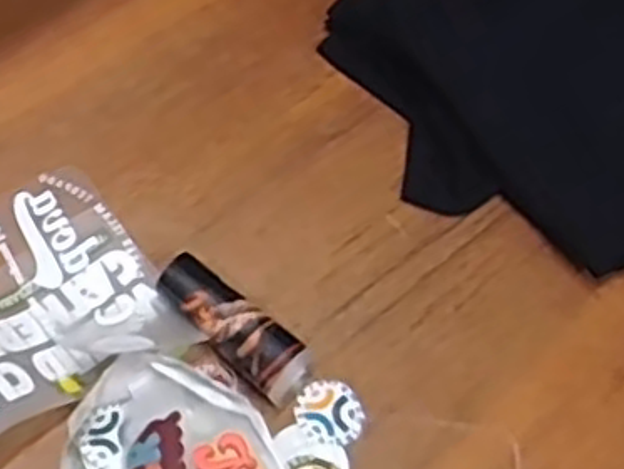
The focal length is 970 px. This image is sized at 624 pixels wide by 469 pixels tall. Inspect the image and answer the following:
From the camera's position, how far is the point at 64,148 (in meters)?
0.898

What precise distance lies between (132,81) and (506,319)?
1.354ft

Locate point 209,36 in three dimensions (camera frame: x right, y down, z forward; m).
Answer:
(-0.104, -0.202, 0.978)

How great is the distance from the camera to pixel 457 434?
2.718ft

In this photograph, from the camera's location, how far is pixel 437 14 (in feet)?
3.128

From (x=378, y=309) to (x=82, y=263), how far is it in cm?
26.3

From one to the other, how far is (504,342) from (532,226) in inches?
4.82

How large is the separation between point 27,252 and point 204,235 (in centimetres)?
16.0

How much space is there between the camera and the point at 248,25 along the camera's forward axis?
0.996 metres

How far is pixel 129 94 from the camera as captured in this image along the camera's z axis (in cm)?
93.9

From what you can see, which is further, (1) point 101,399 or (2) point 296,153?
(2) point 296,153

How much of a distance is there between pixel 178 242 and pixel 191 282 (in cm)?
6.7

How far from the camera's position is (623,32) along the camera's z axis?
100.3 centimetres

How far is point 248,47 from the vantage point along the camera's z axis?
0.983 metres

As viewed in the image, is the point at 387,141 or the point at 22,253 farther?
the point at 387,141

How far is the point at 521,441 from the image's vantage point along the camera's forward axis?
0.841 meters

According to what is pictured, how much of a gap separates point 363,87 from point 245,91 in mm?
121

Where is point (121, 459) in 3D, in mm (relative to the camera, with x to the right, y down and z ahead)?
(-147, 172, 754)

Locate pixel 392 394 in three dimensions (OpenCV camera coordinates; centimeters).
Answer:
(6.4, 13.1, 83.9)

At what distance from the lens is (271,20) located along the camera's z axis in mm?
1005
